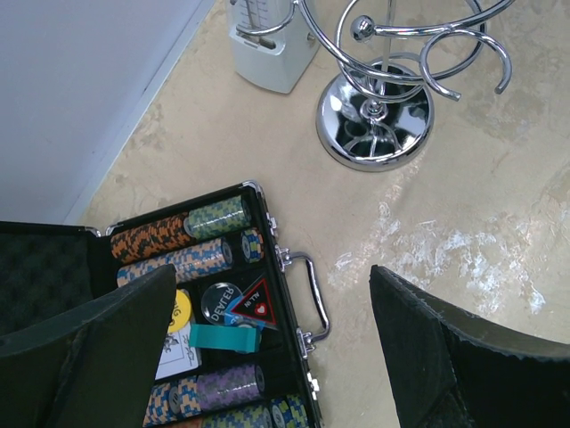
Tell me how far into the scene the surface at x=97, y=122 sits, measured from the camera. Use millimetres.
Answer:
493 mm
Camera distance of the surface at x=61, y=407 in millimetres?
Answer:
72 mm
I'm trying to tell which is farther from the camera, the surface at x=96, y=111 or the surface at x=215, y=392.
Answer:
the surface at x=96, y=111
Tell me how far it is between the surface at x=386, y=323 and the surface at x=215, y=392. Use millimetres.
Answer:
301 mm
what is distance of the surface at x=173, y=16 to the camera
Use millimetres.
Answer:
526 mm
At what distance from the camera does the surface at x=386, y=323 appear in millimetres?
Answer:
124 mm
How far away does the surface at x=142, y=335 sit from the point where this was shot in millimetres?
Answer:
112 mm
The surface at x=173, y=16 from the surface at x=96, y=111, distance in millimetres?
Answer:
188 mm
